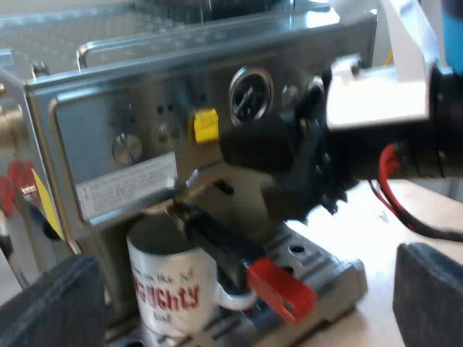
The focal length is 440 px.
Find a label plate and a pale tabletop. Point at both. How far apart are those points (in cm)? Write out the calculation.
Label plate: pixel (126, 186), depth ~ 28.5 cm
Pale tabletop: pixel (376, 239), depth ~ 63.8 cm
Gap in the image plane ~ 28.4 cm
Depth gap = 63.8 - 28.5 = 35.3 cm
Distance = sqrt(gap in the image plane**2 + depth gap**2) = sqrt(28.4**2 + 35.3**2) = 45.3 cm
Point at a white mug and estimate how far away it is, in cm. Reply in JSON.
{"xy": [173, 289], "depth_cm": 39.3}
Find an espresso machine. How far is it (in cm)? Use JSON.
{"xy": [108, 102], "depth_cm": 25.6}
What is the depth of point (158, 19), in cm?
38.6
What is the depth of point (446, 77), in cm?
22.6
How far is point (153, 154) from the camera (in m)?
0.290
